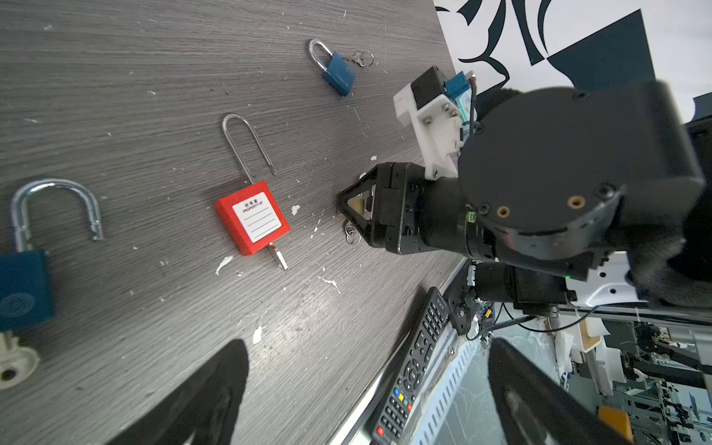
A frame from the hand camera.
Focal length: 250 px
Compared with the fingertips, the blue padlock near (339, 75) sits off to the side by 26 millimetres to the left.
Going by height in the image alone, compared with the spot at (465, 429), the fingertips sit higher.
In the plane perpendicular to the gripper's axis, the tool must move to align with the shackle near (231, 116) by 111 millimetres to the left and 61 millimetres up.
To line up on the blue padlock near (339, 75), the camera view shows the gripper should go up.
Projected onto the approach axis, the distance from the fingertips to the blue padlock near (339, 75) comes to 273 millimetres.
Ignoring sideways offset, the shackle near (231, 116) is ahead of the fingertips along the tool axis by 163 millimetres.
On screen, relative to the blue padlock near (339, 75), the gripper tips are lower.
